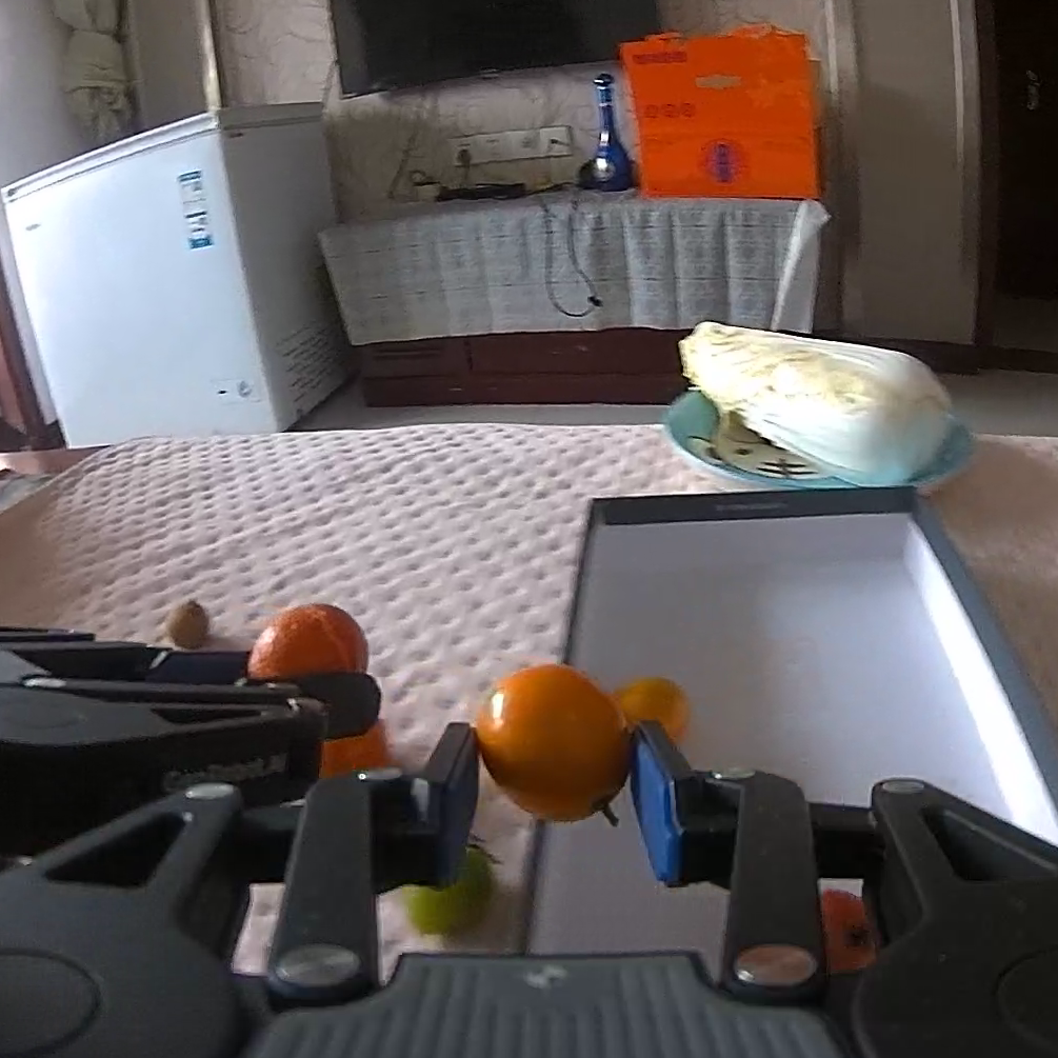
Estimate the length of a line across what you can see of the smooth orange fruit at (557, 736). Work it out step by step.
Physical size ≈ 2.6 cm
Opposite edges: (508, 795), (600, 687)
Size in pixels = sqrt((600 - 508)^2 + (795 - 687)^2) = 142 px
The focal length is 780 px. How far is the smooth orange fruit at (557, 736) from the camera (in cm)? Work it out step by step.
Depth = focal length * physical size / size in pixels = 780 * 2.6 / 142 = 14.3 cm
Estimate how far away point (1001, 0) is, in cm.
218.6
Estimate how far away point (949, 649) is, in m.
0.325
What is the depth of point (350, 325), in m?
1.967
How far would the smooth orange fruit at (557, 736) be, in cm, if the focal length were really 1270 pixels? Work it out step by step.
Depth = focal length * physical size / size in pixels = 1270 * 2.6 / 142 = 23.3 cm
